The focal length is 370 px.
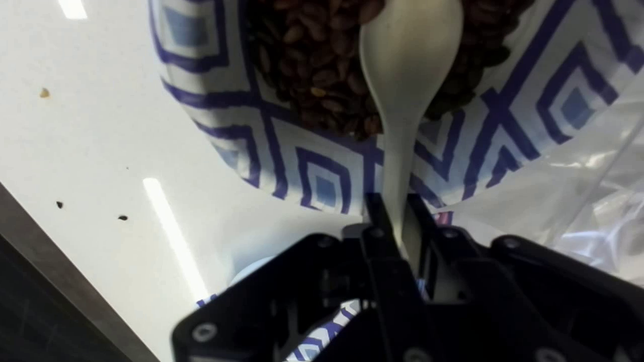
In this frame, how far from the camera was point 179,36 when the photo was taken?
104mm

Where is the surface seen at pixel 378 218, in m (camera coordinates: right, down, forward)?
(0.021, 0.014, 0.143)

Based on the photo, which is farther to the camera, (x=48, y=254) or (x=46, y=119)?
(x=48, y=254)

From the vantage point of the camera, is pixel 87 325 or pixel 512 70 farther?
pixel 87 325

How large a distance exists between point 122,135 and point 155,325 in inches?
9.06

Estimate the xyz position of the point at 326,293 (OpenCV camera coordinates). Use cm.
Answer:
(0.1, 3.6, 12.1)

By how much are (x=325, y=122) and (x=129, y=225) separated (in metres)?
0.14

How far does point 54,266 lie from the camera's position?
76.62 inches

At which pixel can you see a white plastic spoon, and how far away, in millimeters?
(410,55), 136 millimeters

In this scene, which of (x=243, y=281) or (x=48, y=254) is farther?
(x=48, y=254)

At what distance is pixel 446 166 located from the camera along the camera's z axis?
158 millimetres

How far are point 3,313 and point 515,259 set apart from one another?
9.031 ft

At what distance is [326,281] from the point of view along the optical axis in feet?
0.39

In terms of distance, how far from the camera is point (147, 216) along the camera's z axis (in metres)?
0.22

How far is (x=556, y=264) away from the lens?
10.9cm

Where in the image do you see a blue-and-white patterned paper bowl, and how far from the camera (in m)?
(322, 183), 0.161 m

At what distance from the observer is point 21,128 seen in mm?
166

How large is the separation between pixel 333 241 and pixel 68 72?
0.411 ft

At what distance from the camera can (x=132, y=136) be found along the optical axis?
173 millimetres
